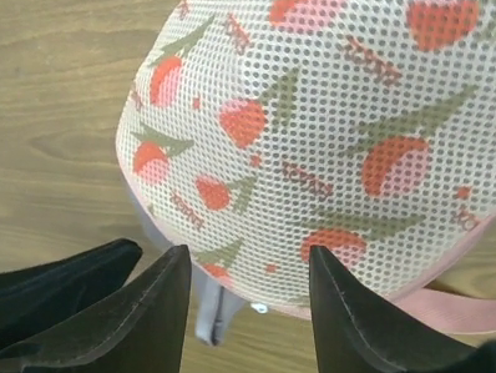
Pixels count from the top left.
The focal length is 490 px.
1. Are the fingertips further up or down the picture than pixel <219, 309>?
In the picture, the fingertips appear further up.
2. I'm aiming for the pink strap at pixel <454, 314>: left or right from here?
Right.
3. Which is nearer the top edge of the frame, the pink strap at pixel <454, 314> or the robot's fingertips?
The robot's fingertips are nearer the top of the frame than the pink strap at pixel <454, 314>.
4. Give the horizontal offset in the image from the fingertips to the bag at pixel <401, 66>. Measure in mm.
52 mm to the right.
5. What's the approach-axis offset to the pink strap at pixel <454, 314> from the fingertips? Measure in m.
0.032 m.
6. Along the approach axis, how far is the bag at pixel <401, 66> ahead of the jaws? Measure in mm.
Close to 57 mm.
